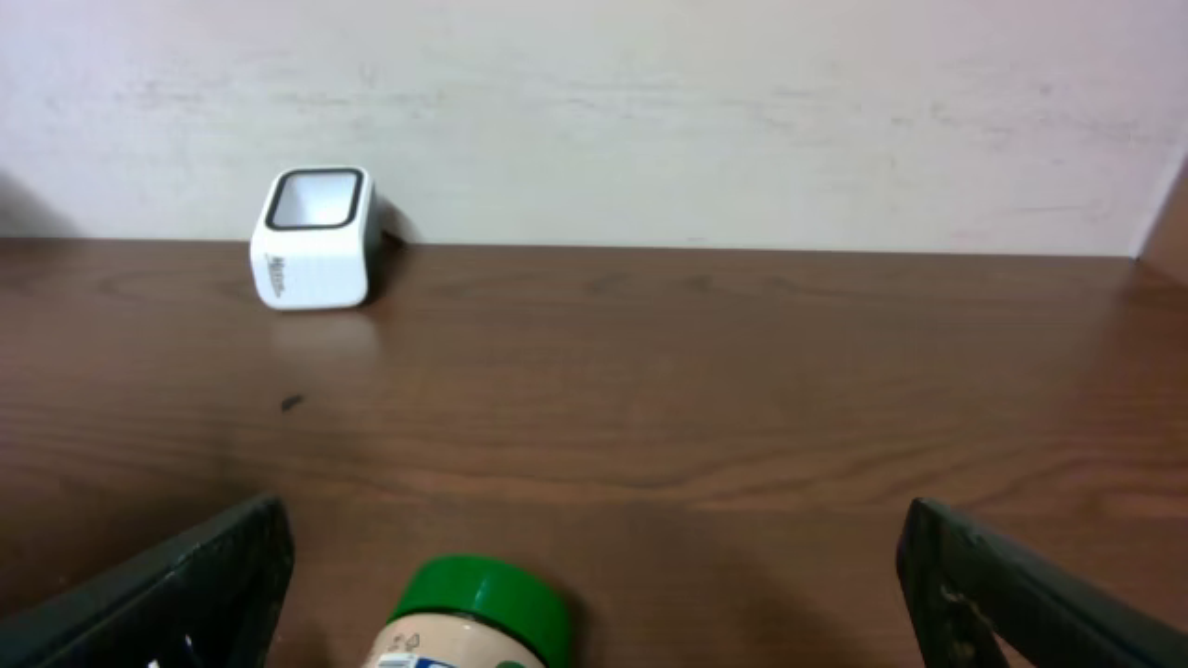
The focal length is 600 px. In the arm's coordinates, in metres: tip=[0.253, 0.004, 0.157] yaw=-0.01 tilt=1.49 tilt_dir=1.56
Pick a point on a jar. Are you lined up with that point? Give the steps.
Jar: at (479, 618)
Where the gripper would land if lowered vertically: below the picture
Gap right in the picture: about -0.039 m
Gap up in the picture: about 0.059 m
Picture right, in the arm's axes = (cos(yaw), sin(yaw)) = (cos(-0.01), sin(-0.01)) = (1.000, -0.010)
Picture up, in the arm's axes = (-sin(yaw), cos(yaw)) = (0.010, 1.000)
Move = gap right * picture right + gap up * picture up = -0.039 * (1.000, -0.010) + 0.059 * (0.010, 1.000) = (-0.038, 0.059) m
Target = tip + move = (0.253, 0.004) + (-0.038, 0.059) = (0.215, 0.063) m
Length of the move = sqrt((-0.038)^2 + 0.059^2) = 0.070 m
Lined up (within 0.02 m)? 0.070 >= 0.02, so no
